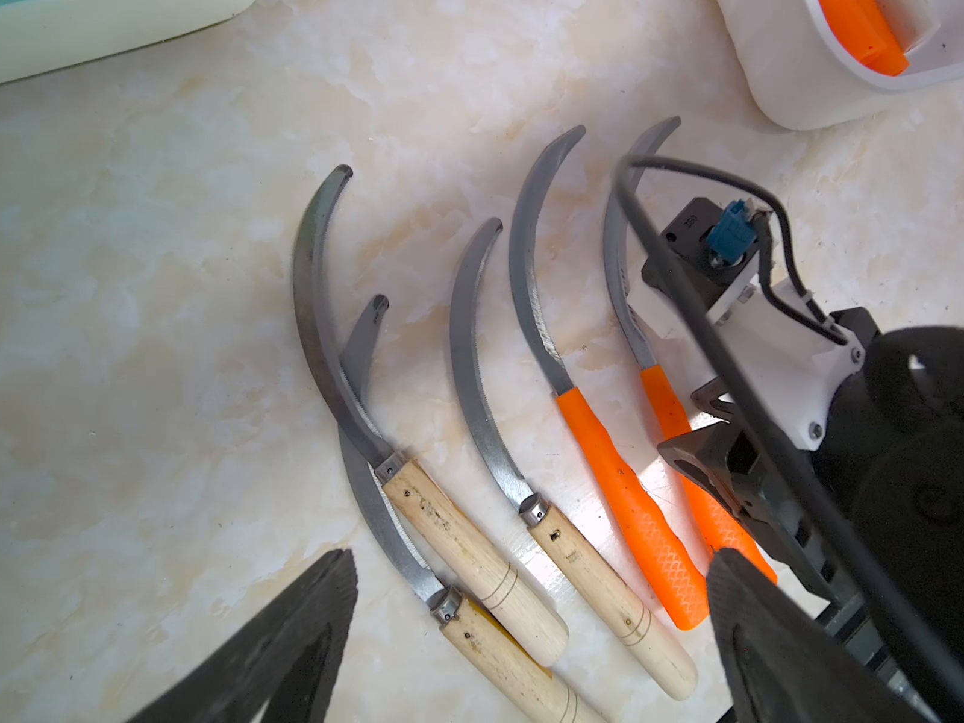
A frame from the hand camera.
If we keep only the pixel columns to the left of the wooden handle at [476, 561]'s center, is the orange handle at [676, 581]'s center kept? no
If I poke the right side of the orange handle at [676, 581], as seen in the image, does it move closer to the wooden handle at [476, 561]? yes
